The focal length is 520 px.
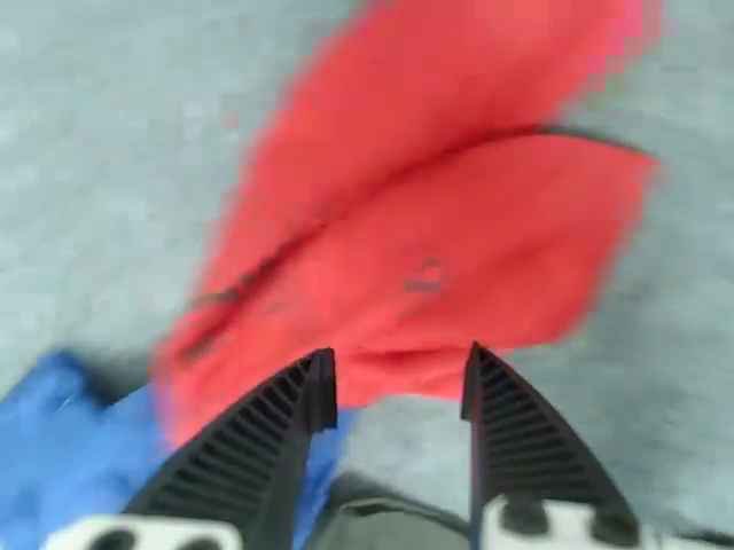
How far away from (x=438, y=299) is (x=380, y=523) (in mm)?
114

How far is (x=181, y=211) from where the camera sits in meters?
0.256

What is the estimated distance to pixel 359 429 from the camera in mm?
256

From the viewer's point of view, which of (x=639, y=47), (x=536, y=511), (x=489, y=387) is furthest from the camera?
(x=639, y=47)

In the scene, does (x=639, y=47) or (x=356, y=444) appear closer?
(x=639, y=47)

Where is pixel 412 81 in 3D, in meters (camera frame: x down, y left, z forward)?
(-0.085, -0.021, 0.226)

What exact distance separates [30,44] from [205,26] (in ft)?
0.313

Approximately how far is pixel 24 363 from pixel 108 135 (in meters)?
0.136

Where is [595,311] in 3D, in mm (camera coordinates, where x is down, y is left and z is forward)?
(15, -101, 228)

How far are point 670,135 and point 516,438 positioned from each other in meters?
0.176

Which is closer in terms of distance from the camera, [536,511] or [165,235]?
[536,511]

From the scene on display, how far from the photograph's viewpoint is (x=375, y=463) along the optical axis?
256 millimetres

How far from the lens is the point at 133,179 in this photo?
25.8cm

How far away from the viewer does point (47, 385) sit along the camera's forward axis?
265 millimetres

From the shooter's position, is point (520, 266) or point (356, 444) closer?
point (520, 266)

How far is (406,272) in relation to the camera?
235 millimetres

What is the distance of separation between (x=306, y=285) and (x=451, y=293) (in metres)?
0.068

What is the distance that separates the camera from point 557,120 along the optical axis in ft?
0.718

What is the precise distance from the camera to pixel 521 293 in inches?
9.06

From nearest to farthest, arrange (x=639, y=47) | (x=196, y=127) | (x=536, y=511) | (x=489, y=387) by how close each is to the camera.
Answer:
1. (x=536, y=511)
2. (x=489, y=387)
3. (x=639, y=47)
4. (x=196, y=127)

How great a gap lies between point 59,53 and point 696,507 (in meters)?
0.367

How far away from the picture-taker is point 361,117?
0.232 meters

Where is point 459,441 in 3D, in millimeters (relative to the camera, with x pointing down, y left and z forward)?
(78, -45, 247)
